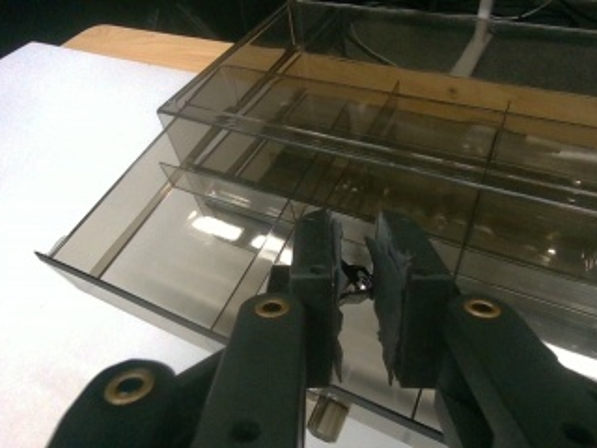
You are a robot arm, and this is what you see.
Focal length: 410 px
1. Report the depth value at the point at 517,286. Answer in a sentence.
Looking through the camera, the point at 517,286 is about 0.166 m away.
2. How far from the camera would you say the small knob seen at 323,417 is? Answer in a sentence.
The distance between the lens and the small knob seen at 323,417 is 0.119 m.
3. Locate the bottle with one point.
This image doesn't seem to have a bottle in it.
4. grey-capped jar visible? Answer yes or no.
No.
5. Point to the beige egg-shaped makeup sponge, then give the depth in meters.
This photo doesn't show any beige egg-shaped makeup sponge.
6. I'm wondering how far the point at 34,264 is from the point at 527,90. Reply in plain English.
Straight-line distance, the point at 527,90 to the point at 34,264: 0.331 m.
